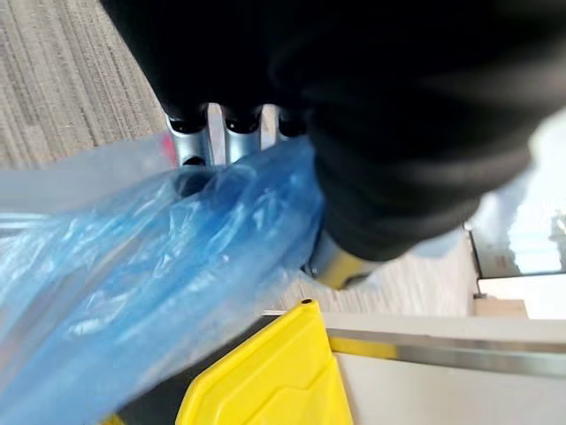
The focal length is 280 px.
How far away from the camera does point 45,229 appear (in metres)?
0.130

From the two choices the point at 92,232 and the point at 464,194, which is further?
the point at 92,232

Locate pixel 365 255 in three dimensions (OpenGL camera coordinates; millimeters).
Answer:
(26, -9, -93)

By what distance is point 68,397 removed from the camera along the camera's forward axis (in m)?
0.105

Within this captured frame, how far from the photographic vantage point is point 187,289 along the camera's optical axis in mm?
111

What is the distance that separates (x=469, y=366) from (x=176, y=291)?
0.489 m

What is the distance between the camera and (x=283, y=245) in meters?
0.110

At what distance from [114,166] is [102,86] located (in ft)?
0.622

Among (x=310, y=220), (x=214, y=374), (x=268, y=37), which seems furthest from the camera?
(x=214, y=374)

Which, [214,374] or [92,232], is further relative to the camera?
[214,374]

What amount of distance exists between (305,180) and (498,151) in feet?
0.216

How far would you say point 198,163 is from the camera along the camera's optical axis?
0.453 feet

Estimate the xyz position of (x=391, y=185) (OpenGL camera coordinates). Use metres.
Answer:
(0.022, 0.009, -0.061)

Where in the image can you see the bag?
(133,292)

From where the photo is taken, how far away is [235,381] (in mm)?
326

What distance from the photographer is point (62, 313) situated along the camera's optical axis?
0.374ft

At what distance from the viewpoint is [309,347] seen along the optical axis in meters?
0.438

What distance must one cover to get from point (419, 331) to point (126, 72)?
0.865 meters
